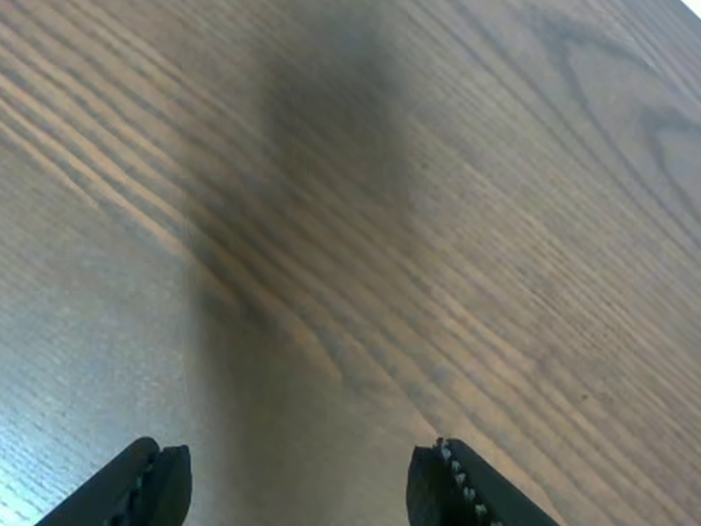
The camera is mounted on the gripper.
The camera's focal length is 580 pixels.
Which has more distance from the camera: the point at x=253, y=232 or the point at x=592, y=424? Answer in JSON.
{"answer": "point at x=592, y=424"}
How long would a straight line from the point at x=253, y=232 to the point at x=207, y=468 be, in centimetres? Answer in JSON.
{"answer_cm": 11.1}
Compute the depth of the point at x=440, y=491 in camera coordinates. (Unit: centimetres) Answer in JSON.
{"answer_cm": 7.7}
